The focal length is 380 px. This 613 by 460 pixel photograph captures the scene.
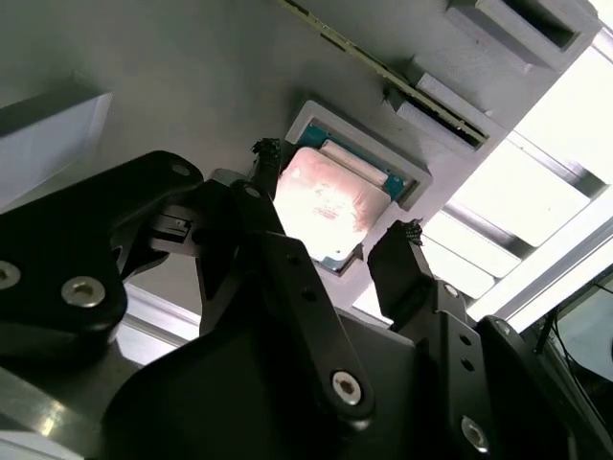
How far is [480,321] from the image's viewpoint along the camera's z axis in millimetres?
110

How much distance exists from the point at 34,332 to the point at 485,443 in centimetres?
7.4

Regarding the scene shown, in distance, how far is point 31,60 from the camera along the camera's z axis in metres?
0.145

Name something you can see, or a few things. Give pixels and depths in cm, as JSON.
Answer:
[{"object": "cpu", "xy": [325, 203], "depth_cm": 15.3}]

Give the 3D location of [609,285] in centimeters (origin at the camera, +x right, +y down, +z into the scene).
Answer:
(84.5, 15.8, 104.1)

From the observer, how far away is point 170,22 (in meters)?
0.135

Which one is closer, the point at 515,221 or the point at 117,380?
the point at 117,380

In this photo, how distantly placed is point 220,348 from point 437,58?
0.405ft

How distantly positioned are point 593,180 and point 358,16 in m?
0.124

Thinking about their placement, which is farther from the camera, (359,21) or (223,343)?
(359,21)

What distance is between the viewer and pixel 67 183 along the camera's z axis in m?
0.172

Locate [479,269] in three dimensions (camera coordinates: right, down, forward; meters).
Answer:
(0.089, 0.021, 0.193)

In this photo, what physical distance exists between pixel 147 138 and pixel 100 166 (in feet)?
0.090

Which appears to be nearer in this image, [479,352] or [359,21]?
[479,352]

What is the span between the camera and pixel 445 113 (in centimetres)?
11.9

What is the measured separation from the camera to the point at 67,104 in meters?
0.132

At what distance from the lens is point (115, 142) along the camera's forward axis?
0.160m

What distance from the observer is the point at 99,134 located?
0.520 ft
